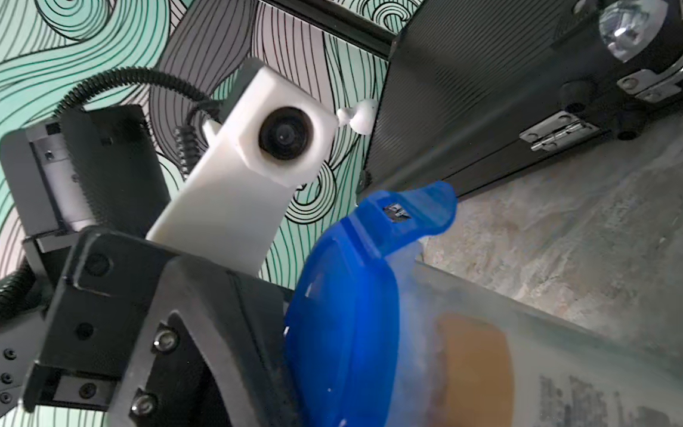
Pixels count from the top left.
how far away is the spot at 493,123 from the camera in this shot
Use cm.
Roughly 24.6 centimeters
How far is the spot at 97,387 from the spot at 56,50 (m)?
Roughly 0.611 meters
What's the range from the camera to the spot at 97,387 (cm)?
Roughly 13.9 centimeters
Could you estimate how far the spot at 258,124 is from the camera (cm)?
Roughly 15.0 centimeters
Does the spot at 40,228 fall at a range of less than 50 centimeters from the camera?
Yep
